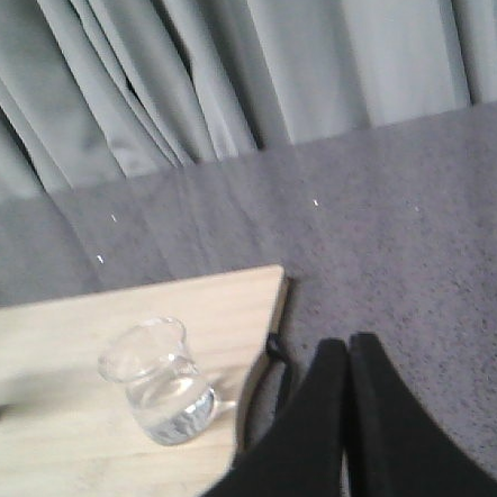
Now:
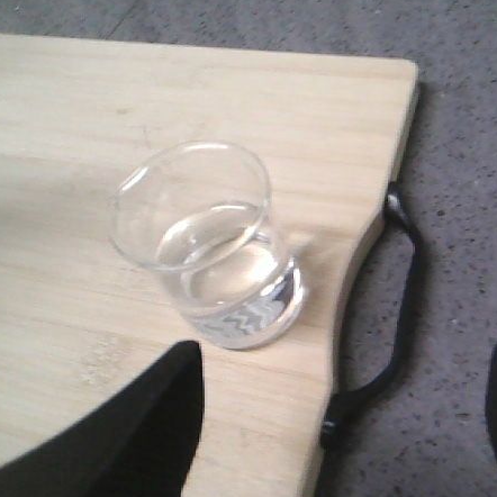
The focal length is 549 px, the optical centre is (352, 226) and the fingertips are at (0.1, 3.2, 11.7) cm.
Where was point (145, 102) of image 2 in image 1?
[108, 327]
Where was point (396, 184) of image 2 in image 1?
[275, 335]
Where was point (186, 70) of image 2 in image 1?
[134, 302]
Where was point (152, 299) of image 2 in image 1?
[120, 433]
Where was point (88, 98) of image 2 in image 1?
[70, 332]
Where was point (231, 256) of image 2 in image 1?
[172, 386]
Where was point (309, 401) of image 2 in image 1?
[223, 457]
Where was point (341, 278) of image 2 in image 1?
[241, 390]
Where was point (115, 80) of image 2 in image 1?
[88, 318]
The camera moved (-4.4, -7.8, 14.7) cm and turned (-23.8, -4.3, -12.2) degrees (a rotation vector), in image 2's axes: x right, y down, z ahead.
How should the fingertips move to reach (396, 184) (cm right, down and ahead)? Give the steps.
Same point in image 1: (275, 335)
Lens distortion: small
Without the rotation = (275, 335) rotated by (23.8, 4.3, 12.2) degrees = (320, 91)
Parallax in y = 91 - 184 = -93 px
Pixels from centre = 91 - 226 = -135 px
Depth = (focal length * move down - pixels from centre * move ahead) / parallax = (549 * (-7.8) - (-135) * 14.7) / (-93) = (-4282.2 - (-1984.5)) / (-93) = -2297.7 / (-93) = 24.7 cm
Right of the camera = (x - centre x) * depth / focal length = (396 - 352) * 24.7 / 549 = 2.0 cm
Down from the camera = (y - centre y) * depth / focal length = (184 - 226) * 24.7 / 549 = -1.9 cm
Offset = (right, down, depth) - fingertips = (2.0, -1.9, 24.7) - (0.1, 3.2, 11.7) = (1.9, -5.1, 13.0) cm
Between the fingers? no
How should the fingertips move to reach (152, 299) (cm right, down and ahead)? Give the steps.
Same point in image 1: (120, 433)
Lens distortion: small
Without the rotation = (120, 433) rotated by (23.8, 4.3, 12.2) degrees = (165, 150)
Parallax in y = 150 - 299 = -149 px
Pixels from centre = 150 - 226 = -76 px
Depth = (focal length * move down - pixels from centre * move ahead) / parallax = (549 * (-7.8) - (-76) * 14.7) / (-149) = (-4282.2 - (-1117.2)) / (-149) = -3165 / (-149) = 21.2 cm
Right of the camera = (x - centre x) * depth / focal length = (152 - 352) * 21.2 / 549 = -7.7 cm
Down from the camera = (y - centre y) * depth / focal length = (299 - 226) * 21.2 / 549 = 2.8 cm
Offset = (right, down, depth) - fingertips = (-7.7, 2.8, 21.2) - (0.1, 3.2, 11.7) = (-7.8, -0.4, 9.5) cm
Between the fingers? no
